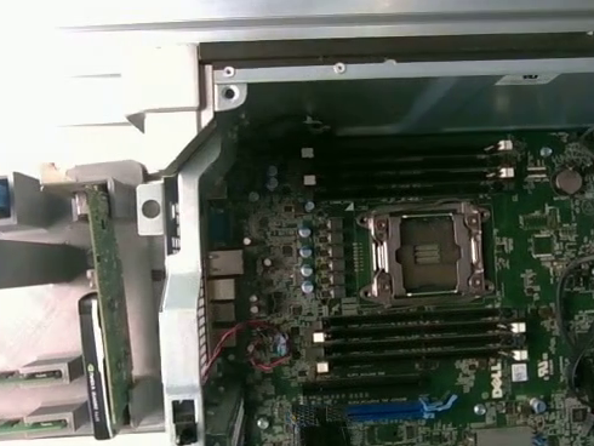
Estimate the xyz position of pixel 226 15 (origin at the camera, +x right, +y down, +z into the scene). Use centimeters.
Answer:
(-5.7, -16.8, 39.3)

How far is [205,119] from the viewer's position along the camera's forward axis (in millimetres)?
217

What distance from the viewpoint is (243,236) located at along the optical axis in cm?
36.0

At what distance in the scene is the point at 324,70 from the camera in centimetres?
22.0

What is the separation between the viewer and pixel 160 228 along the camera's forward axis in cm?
22.7

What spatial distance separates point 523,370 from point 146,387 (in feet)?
0.94

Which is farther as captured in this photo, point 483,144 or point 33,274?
point 483,144

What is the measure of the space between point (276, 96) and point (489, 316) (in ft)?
0.77

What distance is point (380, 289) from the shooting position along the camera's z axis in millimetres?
355

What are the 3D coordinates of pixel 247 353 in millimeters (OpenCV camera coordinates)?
(-37, 97, 353)

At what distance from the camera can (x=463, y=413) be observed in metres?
0.36

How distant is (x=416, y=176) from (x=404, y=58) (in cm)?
15.6

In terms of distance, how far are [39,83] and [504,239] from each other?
0.39 m

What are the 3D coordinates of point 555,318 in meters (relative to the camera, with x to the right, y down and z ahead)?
(0.199, 0.073, 0.362)

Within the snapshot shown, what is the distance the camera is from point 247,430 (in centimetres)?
35.1

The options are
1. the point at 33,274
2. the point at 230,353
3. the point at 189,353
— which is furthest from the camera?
the point at 230,353

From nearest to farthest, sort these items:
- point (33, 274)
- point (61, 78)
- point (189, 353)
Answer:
point (189, 353) < point (33, 274) < point (61, 78)

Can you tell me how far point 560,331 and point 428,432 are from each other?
0.13 metres

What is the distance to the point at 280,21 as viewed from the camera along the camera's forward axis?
393 mm

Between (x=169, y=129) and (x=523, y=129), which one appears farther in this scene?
(x=523, y=129)

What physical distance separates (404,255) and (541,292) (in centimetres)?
11.1

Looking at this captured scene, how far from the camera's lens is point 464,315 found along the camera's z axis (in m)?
0.36

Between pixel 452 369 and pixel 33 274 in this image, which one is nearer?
pixel 33 274
